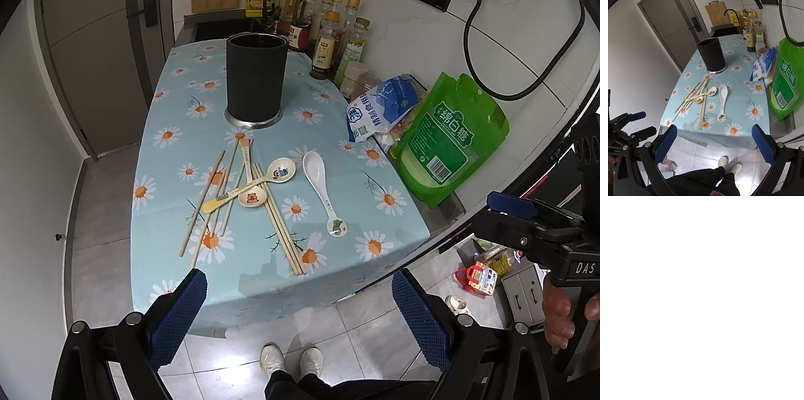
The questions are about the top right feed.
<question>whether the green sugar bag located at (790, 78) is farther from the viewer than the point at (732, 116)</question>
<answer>No.</answer>
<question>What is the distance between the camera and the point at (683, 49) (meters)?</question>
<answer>1.538 meters.</answer>
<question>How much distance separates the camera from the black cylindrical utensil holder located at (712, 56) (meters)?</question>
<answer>0.387 meters.</answer>
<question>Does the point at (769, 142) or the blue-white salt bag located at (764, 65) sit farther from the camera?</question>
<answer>The blue-white salt bag located at (764, 65).</answer>
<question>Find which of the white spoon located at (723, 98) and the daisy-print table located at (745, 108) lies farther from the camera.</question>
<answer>The white spoon.</answer>
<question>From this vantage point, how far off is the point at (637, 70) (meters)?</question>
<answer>1.103 meters.</answer>
